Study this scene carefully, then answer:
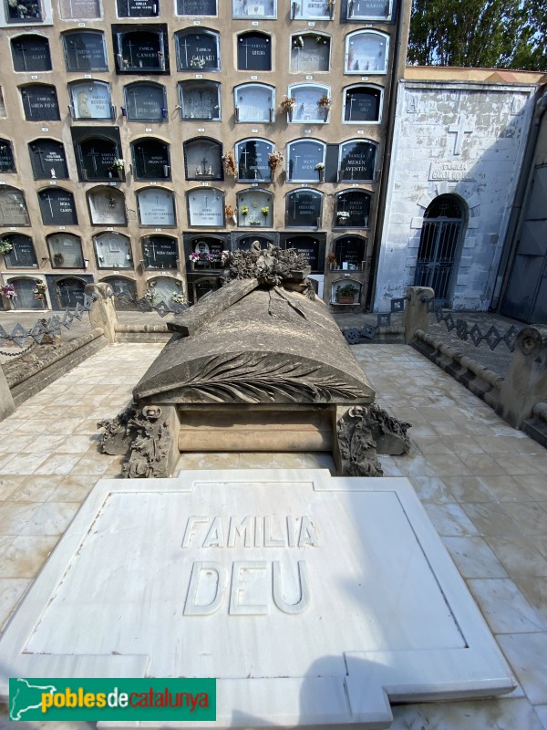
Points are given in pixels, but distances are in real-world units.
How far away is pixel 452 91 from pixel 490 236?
4.93 m

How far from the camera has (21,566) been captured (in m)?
2.37

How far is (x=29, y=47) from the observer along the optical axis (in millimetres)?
11836

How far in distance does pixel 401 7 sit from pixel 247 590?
16.1 meters

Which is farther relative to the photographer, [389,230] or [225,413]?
[389,230]

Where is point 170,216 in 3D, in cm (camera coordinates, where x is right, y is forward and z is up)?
(-382, 1342, 552)

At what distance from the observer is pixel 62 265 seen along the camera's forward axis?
13922 mm

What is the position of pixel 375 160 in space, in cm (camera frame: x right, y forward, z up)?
(360, 1276, 725)

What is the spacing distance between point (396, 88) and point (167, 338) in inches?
444

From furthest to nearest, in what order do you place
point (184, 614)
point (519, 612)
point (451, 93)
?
point (451, 93), point (519, 612), point (184, 614)

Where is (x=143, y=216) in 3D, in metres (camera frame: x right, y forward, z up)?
(-4.83, 13.41, 5.51)

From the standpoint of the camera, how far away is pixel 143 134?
12.4 metres

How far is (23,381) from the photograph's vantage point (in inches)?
193

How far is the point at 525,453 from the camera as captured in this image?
12.0ft

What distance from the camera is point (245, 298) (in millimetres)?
4914

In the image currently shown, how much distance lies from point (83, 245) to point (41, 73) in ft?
17.9

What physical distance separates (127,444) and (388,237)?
12412mm

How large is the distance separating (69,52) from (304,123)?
801cm

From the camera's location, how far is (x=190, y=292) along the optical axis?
46.6 feet

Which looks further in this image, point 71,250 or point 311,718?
point 71,250

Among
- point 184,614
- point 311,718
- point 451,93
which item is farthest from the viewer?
point 451,93

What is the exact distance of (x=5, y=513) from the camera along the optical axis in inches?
112

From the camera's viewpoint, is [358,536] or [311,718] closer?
[311,718]
